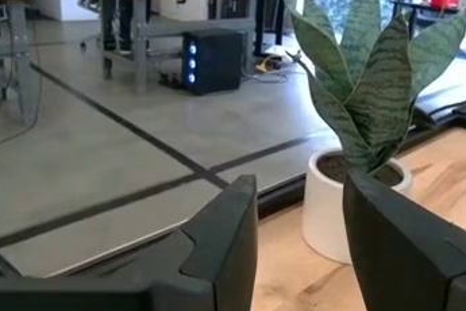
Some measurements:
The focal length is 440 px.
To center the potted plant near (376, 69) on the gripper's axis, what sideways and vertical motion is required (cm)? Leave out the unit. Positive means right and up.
(7.4, -2.1)

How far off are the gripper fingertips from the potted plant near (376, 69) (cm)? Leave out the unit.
22.6

